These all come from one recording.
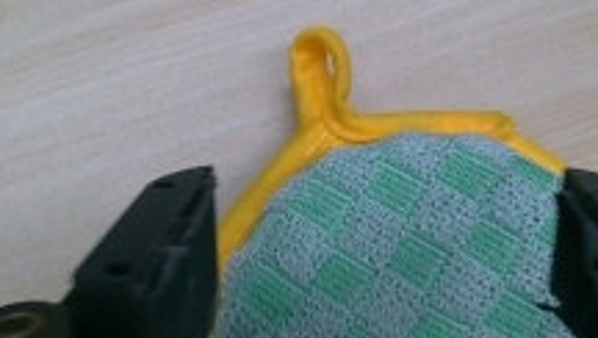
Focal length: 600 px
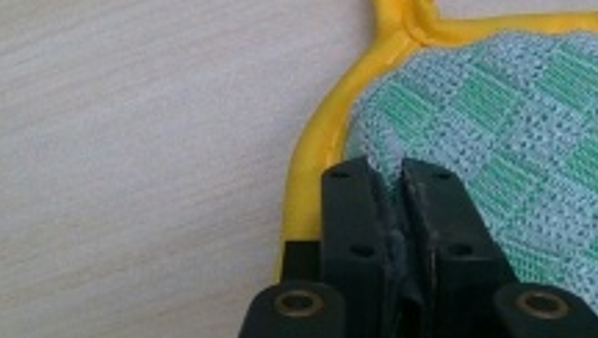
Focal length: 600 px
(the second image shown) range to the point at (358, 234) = 8.4 centimetres
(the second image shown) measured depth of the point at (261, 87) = 14.3 centimetres
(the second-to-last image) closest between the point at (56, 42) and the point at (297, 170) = the point at (297, 170)
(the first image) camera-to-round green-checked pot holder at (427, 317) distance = 12.2 centimetres
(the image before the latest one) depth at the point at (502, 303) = 12.2 centimetres
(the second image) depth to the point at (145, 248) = 13.5 centimetres
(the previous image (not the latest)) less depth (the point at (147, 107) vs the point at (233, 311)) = the point at (233, 311)
